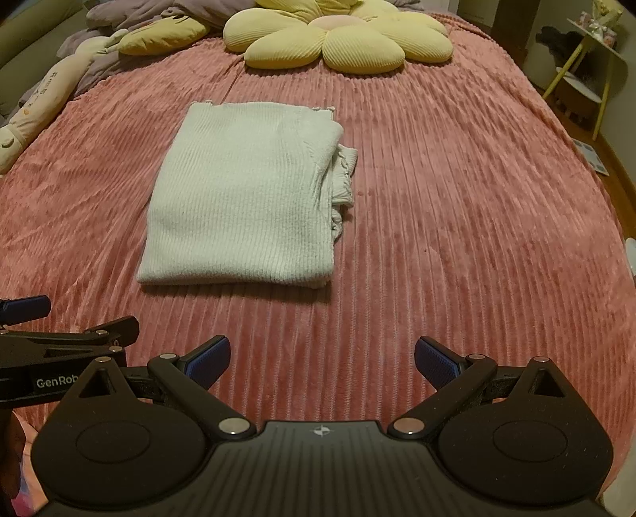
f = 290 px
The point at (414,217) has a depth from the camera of 30.9 cm.
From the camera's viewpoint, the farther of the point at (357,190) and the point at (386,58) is the point at (386,58).
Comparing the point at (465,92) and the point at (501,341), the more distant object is the point at (465,92).
